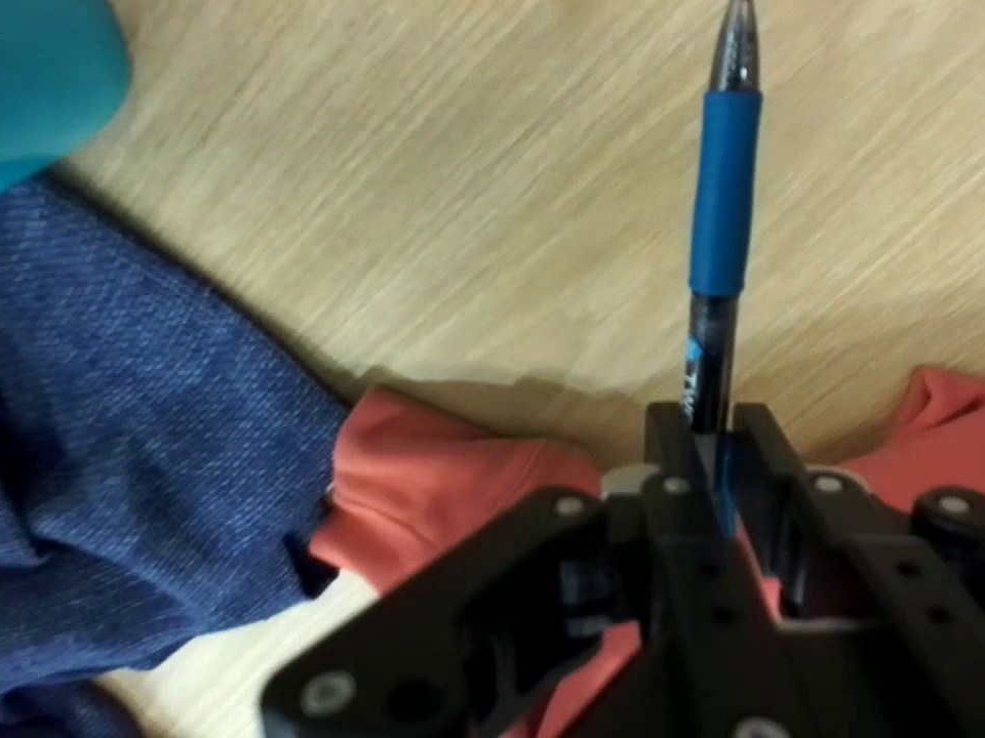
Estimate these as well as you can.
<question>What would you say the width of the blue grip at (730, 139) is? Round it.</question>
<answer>1 cm</answer>
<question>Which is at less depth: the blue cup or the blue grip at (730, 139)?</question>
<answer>the blue grip</answer>
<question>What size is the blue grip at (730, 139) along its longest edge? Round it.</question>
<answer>4 cm</answer>
